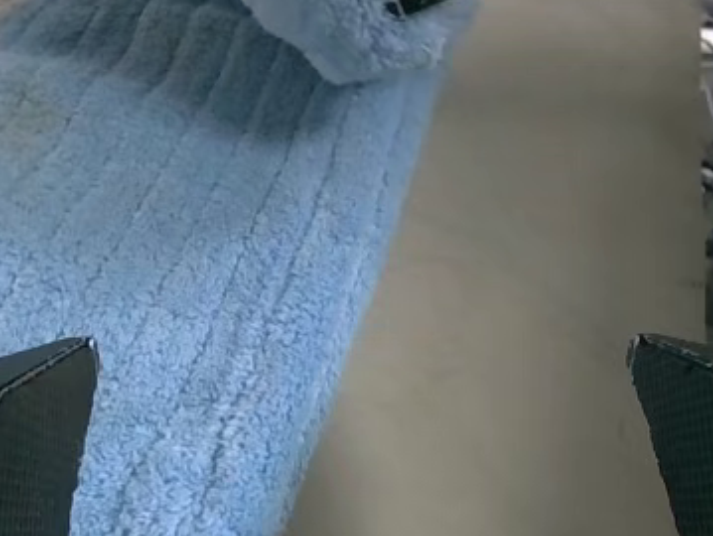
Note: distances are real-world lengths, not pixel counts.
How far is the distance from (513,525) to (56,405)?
9.7 cm

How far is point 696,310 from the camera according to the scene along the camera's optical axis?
21.0 cm

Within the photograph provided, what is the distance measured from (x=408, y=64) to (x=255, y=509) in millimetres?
88

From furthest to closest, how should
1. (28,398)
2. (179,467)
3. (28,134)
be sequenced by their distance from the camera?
(28,134) → (179,467) → (28,398)

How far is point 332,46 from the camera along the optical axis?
0.145 metres

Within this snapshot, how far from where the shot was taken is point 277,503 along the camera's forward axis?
0.126 metres

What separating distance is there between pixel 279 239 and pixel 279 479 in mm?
49

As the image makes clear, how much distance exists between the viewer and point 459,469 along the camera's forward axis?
0.502 ft

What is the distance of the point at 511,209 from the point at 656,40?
0.488ft

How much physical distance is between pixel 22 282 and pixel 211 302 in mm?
32

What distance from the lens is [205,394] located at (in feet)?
0.414

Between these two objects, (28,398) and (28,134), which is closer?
(28,398)

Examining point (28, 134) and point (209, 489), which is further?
point (28, 134)

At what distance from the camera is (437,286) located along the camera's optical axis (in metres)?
0.180

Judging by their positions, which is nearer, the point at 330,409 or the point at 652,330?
the point at 330,409

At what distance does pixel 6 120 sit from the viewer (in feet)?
0.511

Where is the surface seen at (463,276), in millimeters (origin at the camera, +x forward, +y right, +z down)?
(186, 25, 2)

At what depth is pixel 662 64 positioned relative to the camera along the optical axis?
304mm

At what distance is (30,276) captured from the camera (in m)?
0.128

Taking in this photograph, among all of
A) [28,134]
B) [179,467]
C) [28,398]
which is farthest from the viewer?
[28,134]

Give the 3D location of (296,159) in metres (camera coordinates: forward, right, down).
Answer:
(0.170, -0.013, -0.023)

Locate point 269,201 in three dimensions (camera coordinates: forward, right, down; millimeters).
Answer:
(160, -18, -14)

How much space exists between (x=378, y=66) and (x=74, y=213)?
0.063 meters
